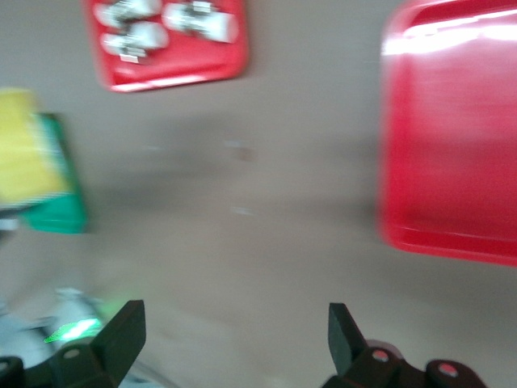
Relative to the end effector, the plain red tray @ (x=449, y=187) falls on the right.
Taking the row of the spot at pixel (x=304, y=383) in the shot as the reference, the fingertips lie above it.
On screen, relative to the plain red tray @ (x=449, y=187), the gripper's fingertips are lower.
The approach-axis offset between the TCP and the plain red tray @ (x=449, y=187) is 276 millimeters.
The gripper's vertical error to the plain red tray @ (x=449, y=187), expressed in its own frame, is 38 millimeters up.
